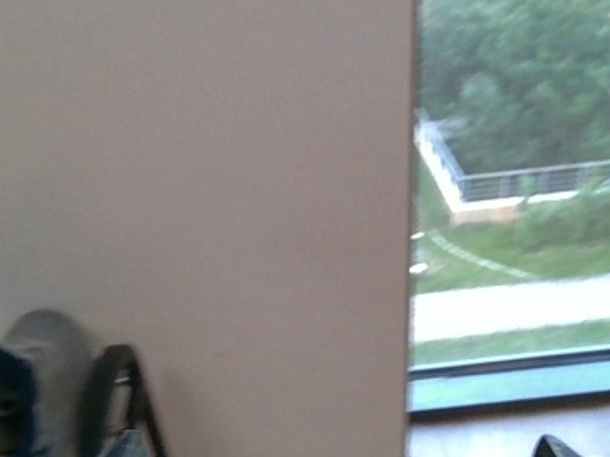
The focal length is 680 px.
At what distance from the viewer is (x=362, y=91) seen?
52.9 cm

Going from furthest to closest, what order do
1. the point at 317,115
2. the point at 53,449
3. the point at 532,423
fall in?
the point at 532,423
the point at 317,115
the point at 53,449

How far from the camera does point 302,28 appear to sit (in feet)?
1.646

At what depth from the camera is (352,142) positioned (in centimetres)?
54.9

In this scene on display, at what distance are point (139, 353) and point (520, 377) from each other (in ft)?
2.856

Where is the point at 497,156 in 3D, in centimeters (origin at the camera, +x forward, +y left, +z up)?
(97.3, -26.7, 9.8)

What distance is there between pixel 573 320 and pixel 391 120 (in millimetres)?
793

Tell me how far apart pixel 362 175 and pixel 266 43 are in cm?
13.0

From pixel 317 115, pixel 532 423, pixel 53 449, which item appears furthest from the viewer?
pixel 532 423

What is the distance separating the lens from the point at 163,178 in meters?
0.541

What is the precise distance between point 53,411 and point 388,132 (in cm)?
32.3

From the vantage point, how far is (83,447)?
458 mm

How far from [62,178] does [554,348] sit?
3.177ft

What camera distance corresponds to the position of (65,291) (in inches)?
22.54

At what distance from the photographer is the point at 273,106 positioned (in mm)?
526

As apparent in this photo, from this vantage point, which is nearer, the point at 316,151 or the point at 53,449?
the point at 53,449

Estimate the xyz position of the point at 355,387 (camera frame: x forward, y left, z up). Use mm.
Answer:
(667, -50, -158)

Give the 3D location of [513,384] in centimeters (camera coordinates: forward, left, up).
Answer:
(124.5, -38.3, -28.7)

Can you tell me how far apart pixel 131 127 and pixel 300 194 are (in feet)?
0.469

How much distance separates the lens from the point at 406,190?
57.4cm

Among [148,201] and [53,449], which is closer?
[53,449]

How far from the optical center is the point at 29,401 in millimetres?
430
